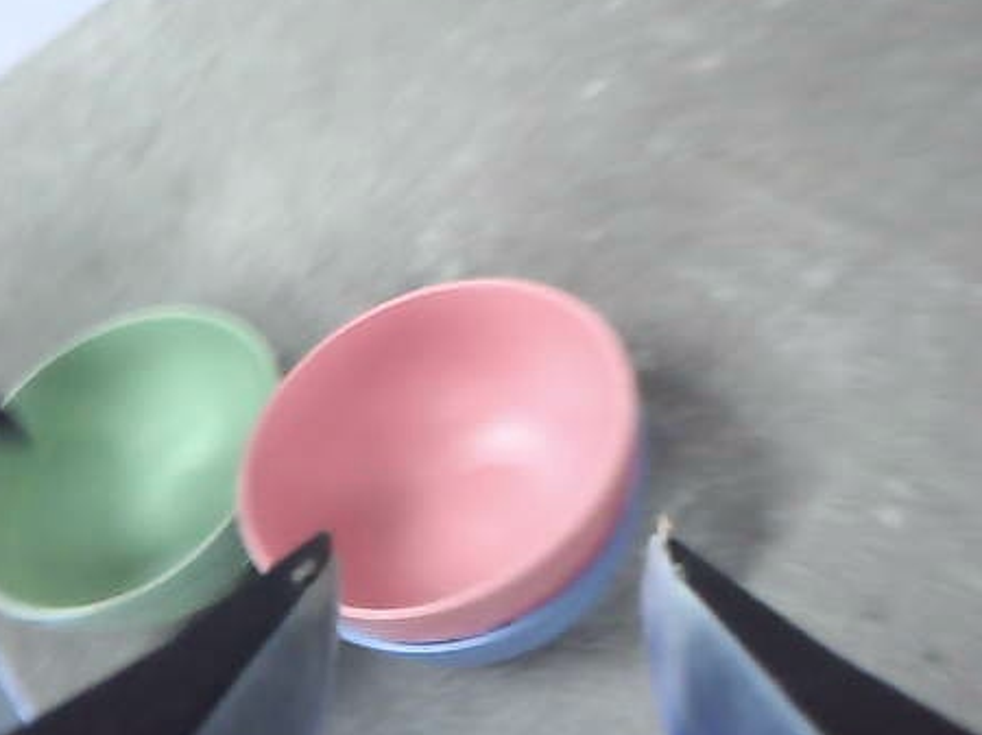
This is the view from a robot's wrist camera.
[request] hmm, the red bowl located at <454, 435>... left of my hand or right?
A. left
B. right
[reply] A
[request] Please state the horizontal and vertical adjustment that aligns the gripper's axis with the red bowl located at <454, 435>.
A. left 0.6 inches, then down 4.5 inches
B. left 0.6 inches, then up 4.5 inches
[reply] A
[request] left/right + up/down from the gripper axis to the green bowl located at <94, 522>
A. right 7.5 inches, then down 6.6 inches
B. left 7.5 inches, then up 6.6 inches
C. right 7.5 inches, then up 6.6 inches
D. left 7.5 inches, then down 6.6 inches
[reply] D
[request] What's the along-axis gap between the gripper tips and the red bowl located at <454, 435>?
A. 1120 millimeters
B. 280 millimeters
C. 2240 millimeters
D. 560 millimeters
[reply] B
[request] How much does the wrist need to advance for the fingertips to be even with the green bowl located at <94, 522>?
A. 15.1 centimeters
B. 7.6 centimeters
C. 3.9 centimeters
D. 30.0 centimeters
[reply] D
